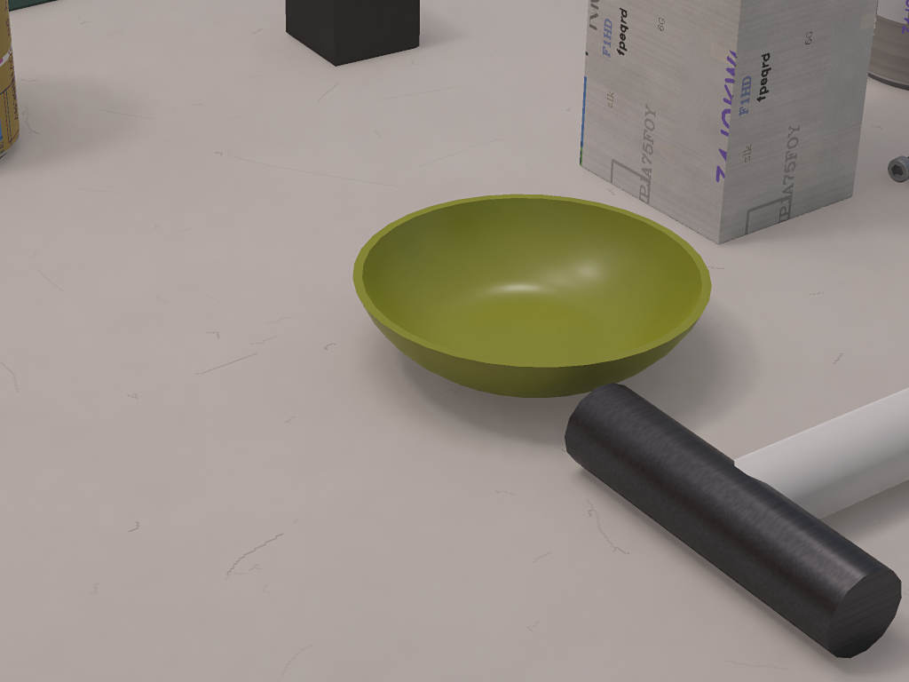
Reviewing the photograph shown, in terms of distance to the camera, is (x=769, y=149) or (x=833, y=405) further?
(x=769, y=149)

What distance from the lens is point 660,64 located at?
0.750 meters

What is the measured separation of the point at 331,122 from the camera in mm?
838

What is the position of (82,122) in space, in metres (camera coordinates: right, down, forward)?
(-0.147, -0.086, 0.833)

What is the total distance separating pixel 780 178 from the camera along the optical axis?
2.487 feet

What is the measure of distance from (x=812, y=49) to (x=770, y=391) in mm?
139

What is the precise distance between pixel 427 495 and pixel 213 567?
2.72 inches

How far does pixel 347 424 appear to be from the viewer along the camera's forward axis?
648 millimetres

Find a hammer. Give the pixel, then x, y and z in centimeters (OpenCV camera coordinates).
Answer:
[762,504], at (8.3, 4.4, 56.9)

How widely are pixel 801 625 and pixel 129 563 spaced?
0.604ft

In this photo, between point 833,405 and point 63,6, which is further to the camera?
point 63,6

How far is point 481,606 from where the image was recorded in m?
0.571

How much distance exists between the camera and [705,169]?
746 millimetres

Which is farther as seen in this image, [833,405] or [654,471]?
[833,405]

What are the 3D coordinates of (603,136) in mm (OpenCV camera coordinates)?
(56, -76, 789)

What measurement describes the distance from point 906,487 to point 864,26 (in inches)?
7.88

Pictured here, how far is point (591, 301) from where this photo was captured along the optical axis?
0.706 meters

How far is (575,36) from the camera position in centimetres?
91.8
